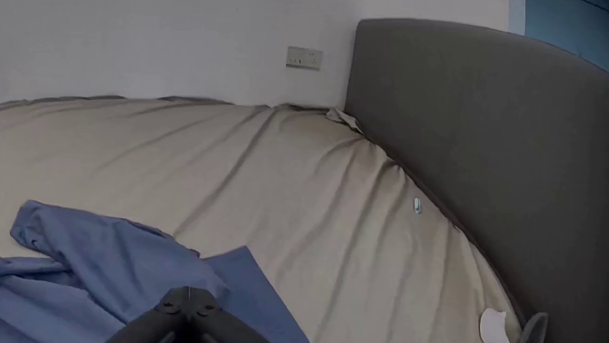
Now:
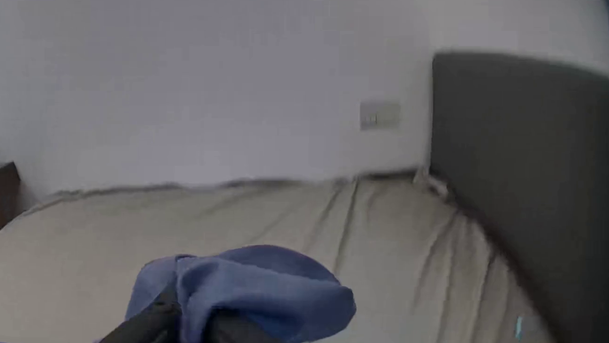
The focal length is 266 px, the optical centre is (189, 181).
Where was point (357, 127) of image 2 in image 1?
[283, 65]
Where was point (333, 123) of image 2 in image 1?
[261, 57]
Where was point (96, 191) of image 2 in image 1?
[42, 100]
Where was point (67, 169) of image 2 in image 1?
[16, 79]
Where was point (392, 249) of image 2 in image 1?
[299, 145]
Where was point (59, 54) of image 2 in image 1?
out of view
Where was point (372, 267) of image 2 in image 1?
[280, 151]
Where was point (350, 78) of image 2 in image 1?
[281, 24]
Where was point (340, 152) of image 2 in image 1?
[265, 83]
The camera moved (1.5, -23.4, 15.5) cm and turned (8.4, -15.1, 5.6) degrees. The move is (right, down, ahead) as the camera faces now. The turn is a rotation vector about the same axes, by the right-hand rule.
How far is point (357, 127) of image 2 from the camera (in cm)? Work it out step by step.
Match in image 1: (283, 65)
Lens distortion: too large to triangulate
Depth by eye ≈ 91.3 cm
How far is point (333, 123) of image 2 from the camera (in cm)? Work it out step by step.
Match in image 1: (261, 57)
Lens distortion: too large to triangulate
Depth by eye ≈ 93.8 cm
